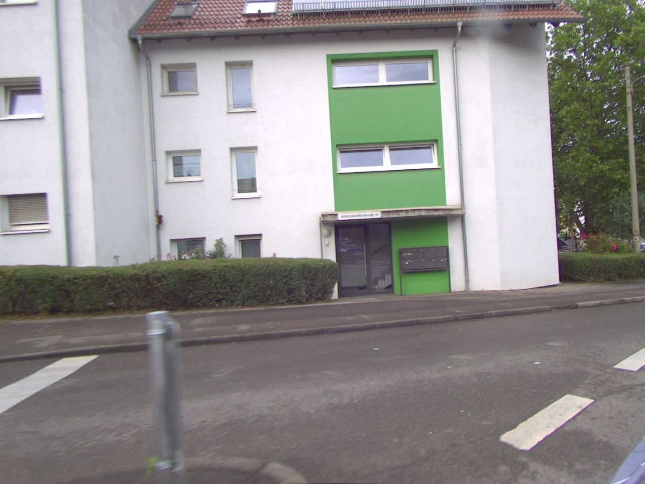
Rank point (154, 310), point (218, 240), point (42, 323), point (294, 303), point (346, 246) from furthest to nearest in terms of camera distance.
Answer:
point (346, 246), point (218, 240), point (294, 303), point (154, 310), point (42, 323)

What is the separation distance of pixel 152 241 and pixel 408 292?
27.9 feet

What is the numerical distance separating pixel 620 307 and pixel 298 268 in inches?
323

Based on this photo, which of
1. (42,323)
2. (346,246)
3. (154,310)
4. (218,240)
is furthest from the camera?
(346,246)

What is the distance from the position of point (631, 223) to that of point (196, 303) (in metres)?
22.8

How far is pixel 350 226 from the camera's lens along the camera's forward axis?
13.3 metres

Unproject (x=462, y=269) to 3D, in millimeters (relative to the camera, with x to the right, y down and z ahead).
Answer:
(4650, 882, 13049)

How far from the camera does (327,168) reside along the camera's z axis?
13.1 meters

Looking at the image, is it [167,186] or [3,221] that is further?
[167,186]

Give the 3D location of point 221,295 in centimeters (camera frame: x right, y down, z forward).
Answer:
(-247, 127, 997)

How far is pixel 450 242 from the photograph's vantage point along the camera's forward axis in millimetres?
13058

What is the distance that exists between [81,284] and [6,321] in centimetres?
162

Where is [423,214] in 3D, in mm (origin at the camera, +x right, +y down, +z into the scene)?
(3115, -816, 12192)

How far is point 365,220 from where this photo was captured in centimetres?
1305

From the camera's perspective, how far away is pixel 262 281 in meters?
10.1

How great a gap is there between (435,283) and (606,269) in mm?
7933

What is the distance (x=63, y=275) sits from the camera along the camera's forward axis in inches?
355

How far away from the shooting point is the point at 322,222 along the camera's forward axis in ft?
42.8

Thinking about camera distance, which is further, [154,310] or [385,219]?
[385,219]

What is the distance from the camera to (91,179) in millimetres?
10138

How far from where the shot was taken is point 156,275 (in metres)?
9.49

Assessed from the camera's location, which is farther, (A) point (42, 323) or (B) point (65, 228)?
(B) point (65, 228)

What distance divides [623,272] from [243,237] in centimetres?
1544
